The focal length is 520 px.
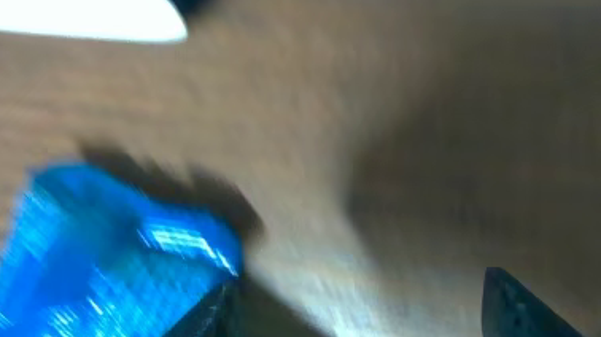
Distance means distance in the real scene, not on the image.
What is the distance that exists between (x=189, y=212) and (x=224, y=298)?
0.176 ft

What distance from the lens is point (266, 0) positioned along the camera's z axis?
14.0 centimetres

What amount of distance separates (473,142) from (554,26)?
3.4 centimetres

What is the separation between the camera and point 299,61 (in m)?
0.137

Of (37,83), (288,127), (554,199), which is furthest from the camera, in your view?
(37,83)

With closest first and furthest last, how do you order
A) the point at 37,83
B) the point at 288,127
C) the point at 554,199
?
1. the point at 554,199
2. the point at 288,127
3. the point at 37,83

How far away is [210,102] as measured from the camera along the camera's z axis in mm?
145

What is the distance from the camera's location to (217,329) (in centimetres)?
8.3

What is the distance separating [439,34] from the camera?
0.412ft

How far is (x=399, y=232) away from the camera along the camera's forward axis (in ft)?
0.423

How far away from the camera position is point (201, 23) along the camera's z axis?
14.6cm

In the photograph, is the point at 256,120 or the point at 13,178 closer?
the point at 256,120

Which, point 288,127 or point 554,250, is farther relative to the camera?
point 288,127

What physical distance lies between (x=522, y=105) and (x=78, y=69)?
4.96 inches

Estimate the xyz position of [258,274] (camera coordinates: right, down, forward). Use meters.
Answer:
(-0.011, 0.028, 0.141)

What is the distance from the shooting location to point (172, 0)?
0.417 feet

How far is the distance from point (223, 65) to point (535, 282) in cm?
9.8

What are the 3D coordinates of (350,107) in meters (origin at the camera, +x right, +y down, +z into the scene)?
(0.013, -0.016, 0.133)

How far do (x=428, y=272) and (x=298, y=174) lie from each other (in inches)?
1.63

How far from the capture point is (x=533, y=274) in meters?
0.119

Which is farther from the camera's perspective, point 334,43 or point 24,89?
point 24,89

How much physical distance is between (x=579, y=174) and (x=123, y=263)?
0.364 ft

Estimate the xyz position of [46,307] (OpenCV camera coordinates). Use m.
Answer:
(-0.059, 0.032, 0.129)
